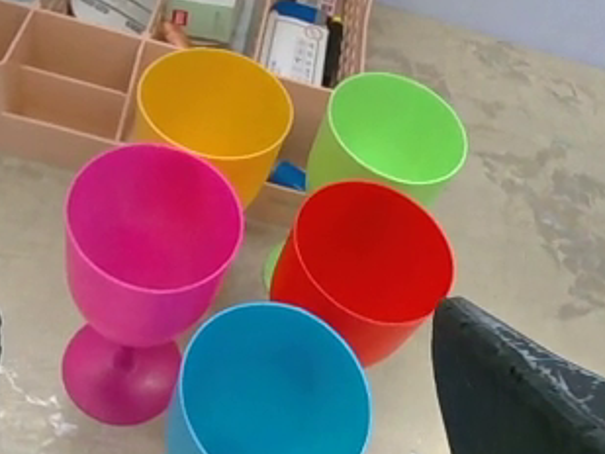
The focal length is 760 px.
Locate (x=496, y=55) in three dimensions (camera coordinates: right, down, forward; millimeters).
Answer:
(197, -176, 783)

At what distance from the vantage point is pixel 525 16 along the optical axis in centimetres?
78.7

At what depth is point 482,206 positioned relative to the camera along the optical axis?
649 millimetres

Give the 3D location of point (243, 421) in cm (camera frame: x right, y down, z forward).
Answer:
(-2.9, 9.5, 37.9)

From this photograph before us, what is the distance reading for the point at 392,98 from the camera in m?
0.460

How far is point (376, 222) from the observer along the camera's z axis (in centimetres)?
40.8

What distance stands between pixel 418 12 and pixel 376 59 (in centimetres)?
10.3

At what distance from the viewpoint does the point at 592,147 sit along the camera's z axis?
73.7 cm

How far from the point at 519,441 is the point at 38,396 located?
1.305ft

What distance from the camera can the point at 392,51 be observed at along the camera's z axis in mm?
740

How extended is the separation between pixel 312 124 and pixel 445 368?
1.451ft

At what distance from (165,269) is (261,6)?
29.7 centimetres

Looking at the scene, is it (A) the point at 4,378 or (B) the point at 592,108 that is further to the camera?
(B) the point at 592,108

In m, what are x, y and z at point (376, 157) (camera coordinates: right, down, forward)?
(0.047, -0.045, 0.493)

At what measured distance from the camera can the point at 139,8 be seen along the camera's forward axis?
645 millimetres

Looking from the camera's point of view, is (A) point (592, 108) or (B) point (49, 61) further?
(A) point (592, 108)

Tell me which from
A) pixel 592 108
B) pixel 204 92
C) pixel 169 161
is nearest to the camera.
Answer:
pixel 169 161

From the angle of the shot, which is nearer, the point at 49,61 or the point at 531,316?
the point at 49,61

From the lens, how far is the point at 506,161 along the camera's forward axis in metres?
0.690

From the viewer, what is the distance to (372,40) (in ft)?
2.435

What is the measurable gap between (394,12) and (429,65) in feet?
0.257

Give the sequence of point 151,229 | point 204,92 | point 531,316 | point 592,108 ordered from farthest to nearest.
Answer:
point 592,108 → point 531,316 → point 204,92 → point 151,229

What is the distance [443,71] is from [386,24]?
7.6cm
